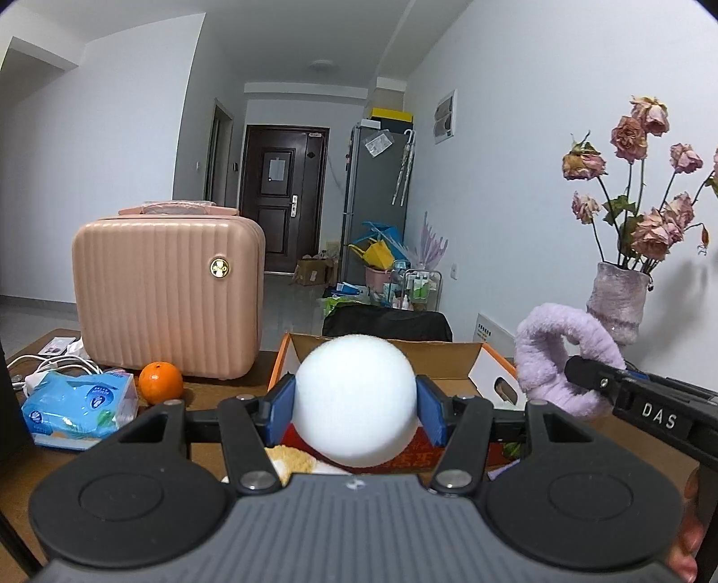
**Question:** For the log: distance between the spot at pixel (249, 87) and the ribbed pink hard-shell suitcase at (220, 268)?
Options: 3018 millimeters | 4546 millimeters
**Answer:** 4546 millimeters

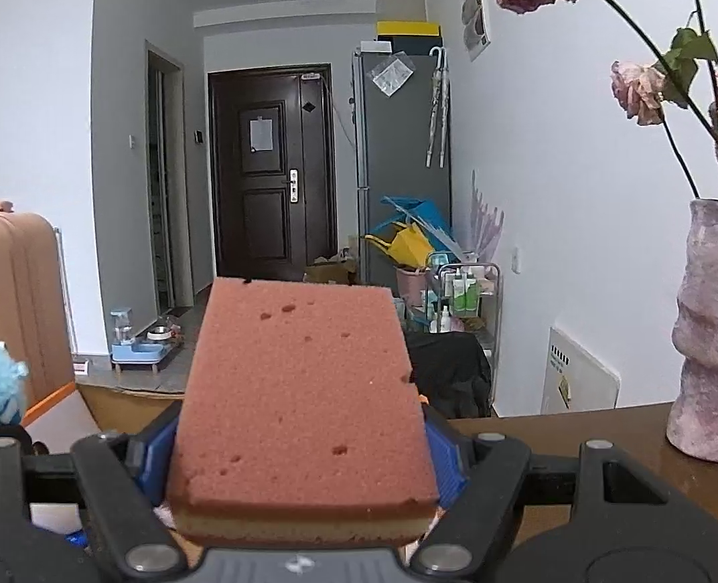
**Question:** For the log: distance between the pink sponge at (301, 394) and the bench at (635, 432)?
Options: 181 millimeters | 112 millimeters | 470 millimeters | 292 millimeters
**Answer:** 470 millimeters

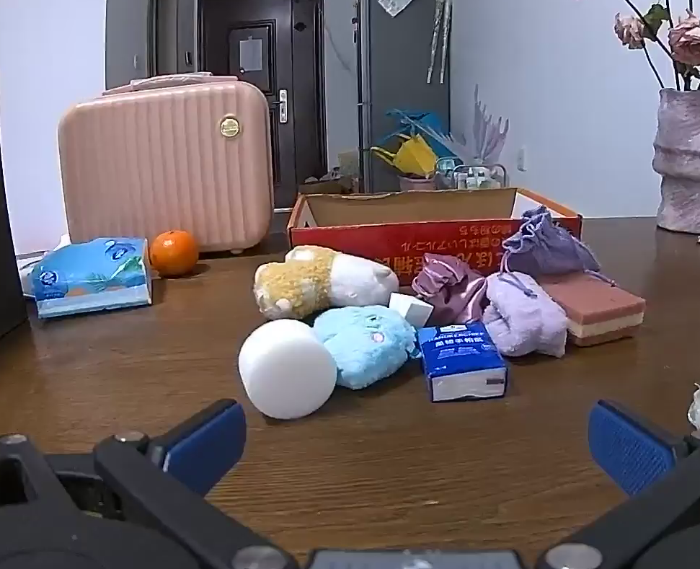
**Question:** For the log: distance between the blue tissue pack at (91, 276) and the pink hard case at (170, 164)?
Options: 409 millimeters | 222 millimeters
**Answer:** 222 millimeters

